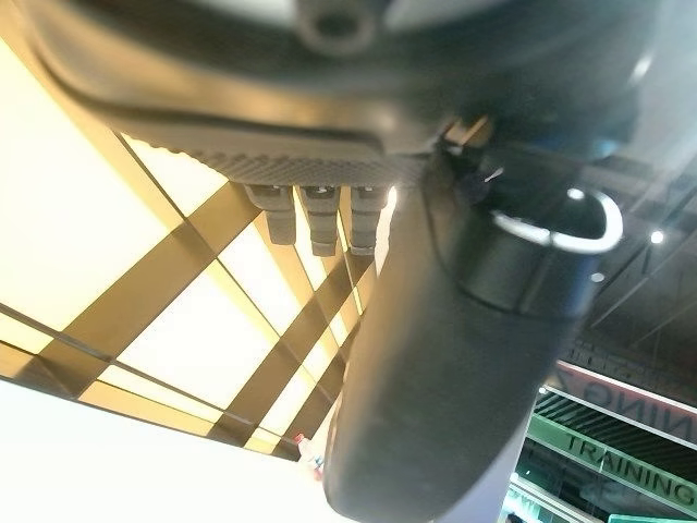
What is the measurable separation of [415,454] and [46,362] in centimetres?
61.4

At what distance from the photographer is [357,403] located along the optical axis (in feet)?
0.294

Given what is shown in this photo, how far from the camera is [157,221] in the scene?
1.928 ft

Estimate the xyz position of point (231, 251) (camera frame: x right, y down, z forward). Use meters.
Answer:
(-0.292, -0.055, 0.736)

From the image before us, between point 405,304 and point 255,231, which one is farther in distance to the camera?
point 255,231

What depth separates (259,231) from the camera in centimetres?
78.8

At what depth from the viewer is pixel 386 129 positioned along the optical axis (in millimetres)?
47

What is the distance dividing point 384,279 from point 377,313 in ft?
0.035

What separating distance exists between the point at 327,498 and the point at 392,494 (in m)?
0.036

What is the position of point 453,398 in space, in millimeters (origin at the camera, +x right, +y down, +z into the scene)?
(19, 26, 70)

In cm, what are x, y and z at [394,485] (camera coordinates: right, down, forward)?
(0.9, 6.1, 9.7)

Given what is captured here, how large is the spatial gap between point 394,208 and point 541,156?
2.5 centimetres

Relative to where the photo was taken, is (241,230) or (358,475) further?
(241,230)

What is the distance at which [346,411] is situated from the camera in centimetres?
9.8

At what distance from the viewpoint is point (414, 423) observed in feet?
0.261

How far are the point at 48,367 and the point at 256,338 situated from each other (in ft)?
1.648

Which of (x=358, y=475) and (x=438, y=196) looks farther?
(x=358, y=475)

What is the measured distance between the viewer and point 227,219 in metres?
0.698

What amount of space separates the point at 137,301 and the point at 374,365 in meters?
0.661

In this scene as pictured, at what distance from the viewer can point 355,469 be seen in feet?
0.321

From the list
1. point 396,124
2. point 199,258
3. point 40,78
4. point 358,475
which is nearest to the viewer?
point 396,124

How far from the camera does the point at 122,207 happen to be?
53.8 centimetres

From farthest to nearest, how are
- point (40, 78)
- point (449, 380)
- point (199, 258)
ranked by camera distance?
point (199, 258) > point (40, 78) > point (449, 380)
